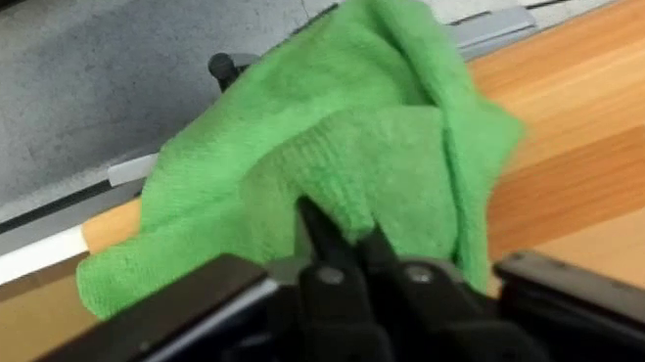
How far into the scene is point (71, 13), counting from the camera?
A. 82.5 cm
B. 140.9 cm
A. 82.5 cm
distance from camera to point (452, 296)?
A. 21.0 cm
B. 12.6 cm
B. 12.6 cm
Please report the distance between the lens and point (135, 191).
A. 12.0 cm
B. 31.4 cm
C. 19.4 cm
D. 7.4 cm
B. 31.4 cm
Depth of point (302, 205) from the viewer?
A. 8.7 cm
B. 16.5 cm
B. 16.5 cm
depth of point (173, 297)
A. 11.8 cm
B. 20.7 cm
A. 11.8 cm
